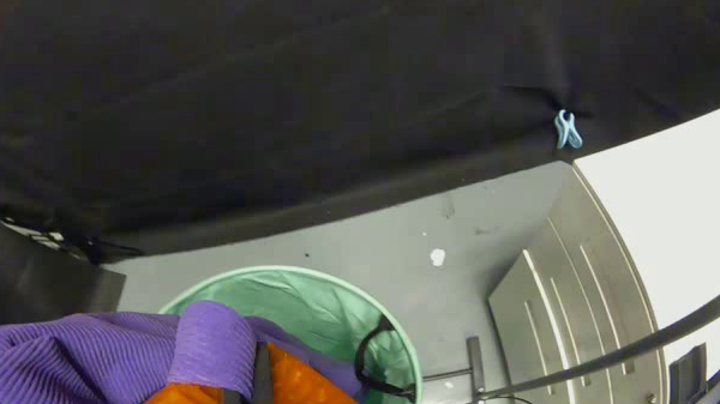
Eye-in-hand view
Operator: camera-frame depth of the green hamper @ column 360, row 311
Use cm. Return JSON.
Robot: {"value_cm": 59.2}
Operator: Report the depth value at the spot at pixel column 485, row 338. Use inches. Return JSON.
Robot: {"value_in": 38.7}
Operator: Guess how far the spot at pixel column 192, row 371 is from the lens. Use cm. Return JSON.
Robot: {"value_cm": 10.8}
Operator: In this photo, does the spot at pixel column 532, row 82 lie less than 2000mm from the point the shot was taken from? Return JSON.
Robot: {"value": true}
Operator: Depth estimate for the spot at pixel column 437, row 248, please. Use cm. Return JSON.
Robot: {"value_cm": 114.3}
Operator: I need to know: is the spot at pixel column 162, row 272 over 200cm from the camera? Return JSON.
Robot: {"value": false}
